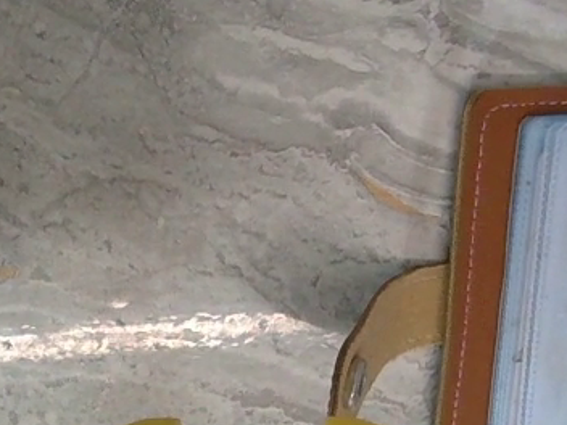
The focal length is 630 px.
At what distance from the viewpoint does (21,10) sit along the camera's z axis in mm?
112

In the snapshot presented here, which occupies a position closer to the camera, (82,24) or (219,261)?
(82,24)

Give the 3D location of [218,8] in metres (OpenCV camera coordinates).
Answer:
(-0.013, -0.040, 0.122)

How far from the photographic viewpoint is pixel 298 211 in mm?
140

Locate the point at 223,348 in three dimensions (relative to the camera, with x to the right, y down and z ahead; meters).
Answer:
(-0.014, 0.031, 0.144)

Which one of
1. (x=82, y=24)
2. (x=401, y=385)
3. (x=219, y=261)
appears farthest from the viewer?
(x=401, y=385)

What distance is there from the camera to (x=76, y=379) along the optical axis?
5.34 inches

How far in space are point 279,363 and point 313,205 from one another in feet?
0.129

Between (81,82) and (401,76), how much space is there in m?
0.067

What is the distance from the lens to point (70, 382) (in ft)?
0.445

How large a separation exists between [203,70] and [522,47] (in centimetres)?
7.3

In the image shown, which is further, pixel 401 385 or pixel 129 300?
pixel 401 385

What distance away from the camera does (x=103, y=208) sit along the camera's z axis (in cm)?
12.7

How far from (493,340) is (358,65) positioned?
0.252 ft

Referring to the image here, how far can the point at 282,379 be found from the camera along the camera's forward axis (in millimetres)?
152

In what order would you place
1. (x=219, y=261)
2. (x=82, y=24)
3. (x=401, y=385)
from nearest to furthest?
(x=82, y=24) < (x=219, y=261) < (x=401, y=385)

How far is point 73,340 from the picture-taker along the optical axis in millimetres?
133

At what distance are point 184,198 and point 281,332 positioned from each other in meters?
0.040

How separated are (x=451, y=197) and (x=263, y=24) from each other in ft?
0.198

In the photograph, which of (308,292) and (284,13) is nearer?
(284,13)

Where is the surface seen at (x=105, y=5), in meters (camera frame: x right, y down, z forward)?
(-0.033, -0.039, 0.116)

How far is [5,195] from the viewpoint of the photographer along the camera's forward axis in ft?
0.395

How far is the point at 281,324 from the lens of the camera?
0.147 metres
